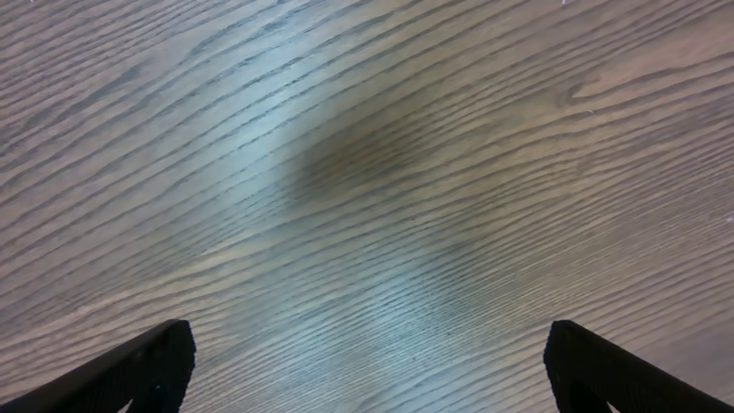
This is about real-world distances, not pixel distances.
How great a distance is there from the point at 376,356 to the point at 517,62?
230 mm

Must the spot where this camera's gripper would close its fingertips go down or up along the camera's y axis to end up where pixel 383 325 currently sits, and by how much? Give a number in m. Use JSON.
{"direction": "down", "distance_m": 0.055}

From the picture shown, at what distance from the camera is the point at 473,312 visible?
0.283 m

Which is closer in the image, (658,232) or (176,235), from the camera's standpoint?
(176,235)

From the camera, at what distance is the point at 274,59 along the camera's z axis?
0.219 m

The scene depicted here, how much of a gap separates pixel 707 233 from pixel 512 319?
0.162 metres

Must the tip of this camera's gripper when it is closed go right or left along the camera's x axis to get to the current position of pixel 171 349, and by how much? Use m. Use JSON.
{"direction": "left", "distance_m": 0.044}

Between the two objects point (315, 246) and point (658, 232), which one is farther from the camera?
point (658, 232)

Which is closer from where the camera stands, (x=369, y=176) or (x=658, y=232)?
(x=369, y=176)

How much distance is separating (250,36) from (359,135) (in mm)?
86

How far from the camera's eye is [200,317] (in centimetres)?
26.3

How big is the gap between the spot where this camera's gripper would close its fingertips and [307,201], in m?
0.160

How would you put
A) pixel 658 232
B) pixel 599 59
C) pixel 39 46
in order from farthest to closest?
pixel 658 232, pixel 599 59, pixel 39 46

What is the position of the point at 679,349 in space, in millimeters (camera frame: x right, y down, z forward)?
(269, 123, 314)

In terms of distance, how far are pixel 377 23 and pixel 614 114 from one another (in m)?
0.169

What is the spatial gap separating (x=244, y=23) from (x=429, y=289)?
0.212 m

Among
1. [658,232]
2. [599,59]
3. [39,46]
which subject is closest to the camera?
[39,46]

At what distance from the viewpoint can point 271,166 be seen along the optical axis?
237 mm

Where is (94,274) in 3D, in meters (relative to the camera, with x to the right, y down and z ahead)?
(-0.180, 0.047, 0.246)

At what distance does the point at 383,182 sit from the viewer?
0.247m

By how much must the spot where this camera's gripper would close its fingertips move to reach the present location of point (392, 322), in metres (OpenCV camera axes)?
(0.022, 0.053, 0.184)

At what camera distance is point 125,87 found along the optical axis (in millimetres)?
216

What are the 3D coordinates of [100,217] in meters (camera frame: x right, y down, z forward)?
(-0.169, 0.008, 0.236)

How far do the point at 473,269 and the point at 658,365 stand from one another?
0.202 meters

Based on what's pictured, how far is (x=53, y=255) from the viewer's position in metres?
0.240

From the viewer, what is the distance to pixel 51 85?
0.696 ft

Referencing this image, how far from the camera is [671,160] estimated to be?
26.2 centimetres
